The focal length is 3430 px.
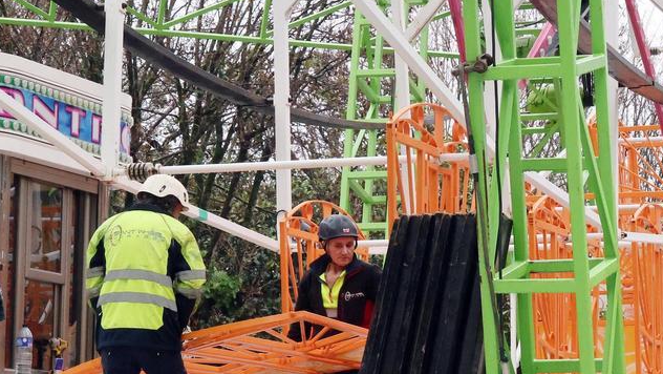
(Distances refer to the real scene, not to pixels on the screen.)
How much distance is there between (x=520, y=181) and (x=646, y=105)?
196 feet

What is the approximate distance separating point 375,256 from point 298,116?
168 centimetres

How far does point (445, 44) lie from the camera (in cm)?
7228

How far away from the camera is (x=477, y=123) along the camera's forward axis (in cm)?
1524

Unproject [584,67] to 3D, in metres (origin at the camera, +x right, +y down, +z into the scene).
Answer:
(1.17, -0.55, 15.87)

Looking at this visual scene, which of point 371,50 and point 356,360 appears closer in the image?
point 356,360

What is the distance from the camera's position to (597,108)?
16.5 meters

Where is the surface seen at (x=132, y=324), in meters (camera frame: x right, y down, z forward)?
(-1.02, 0.70, 17.60)

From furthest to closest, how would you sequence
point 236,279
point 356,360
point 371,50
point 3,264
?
point 236,279 → point 371,50 → point 3,264 → point 356,360

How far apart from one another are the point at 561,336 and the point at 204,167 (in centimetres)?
305

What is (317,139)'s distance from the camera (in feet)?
197

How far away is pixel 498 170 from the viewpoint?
15382mm

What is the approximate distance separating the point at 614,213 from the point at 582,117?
53 centimetres

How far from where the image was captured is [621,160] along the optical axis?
42.5 m

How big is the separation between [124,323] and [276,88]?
892cm

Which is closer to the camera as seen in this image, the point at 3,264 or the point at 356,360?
the point at 356,360

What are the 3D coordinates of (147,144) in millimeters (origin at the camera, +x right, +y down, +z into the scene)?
(-3046, -703, 56972)

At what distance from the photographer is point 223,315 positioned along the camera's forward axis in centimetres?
5624

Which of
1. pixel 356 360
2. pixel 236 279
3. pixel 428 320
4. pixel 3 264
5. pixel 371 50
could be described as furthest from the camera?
pixel 236 279

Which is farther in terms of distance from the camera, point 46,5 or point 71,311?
point 46,5

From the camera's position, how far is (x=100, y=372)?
20224 mm

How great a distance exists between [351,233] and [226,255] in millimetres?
39078

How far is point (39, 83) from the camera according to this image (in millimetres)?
26446
